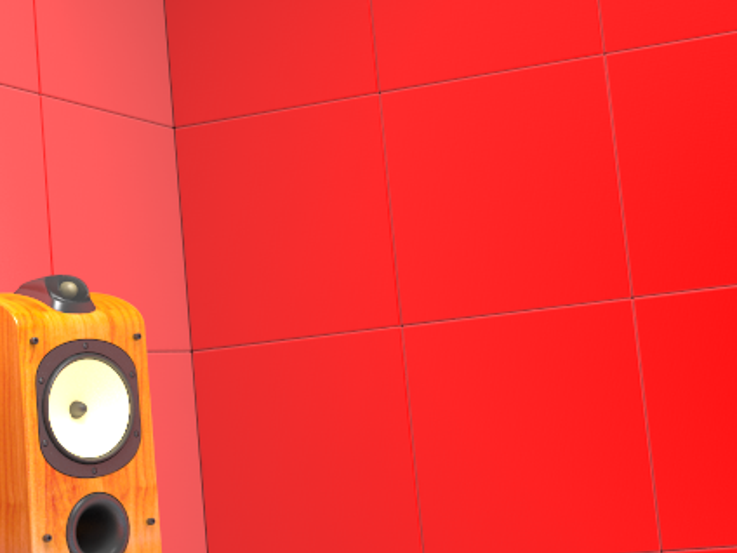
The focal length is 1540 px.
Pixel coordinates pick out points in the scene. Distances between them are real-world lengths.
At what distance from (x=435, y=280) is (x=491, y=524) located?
51cm

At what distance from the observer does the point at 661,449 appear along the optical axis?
3.02m

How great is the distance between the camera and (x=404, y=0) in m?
3.27

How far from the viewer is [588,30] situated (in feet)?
10.2

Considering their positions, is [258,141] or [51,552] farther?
[258,141]

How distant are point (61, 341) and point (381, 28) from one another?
4.72ft

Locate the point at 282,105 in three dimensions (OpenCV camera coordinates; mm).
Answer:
(-186, -374, 3378)

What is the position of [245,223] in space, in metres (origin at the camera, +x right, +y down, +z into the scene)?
(-0.27, -0.12, 3.40)

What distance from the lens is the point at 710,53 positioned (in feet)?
9.86

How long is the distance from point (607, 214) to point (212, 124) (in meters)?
0.93

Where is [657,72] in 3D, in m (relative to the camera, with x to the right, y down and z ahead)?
(0.58, -0.41, 3.05)

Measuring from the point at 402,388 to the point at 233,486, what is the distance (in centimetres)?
45

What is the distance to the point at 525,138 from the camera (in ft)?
10.3

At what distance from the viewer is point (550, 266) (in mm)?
3121

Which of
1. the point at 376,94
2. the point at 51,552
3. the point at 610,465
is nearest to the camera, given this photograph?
the point at 51,552

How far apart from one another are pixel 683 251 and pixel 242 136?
1019 millimetres

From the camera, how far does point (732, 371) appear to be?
2.97 m

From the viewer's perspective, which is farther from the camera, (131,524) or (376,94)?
(376,94)

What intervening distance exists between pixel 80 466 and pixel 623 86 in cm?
149

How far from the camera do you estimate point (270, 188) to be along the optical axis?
3.38 meters

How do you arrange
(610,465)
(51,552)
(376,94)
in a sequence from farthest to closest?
(376,94)
(610,465)
(51,552)

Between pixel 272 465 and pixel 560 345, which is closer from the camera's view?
pixel 560 345

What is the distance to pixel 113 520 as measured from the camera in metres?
2.10
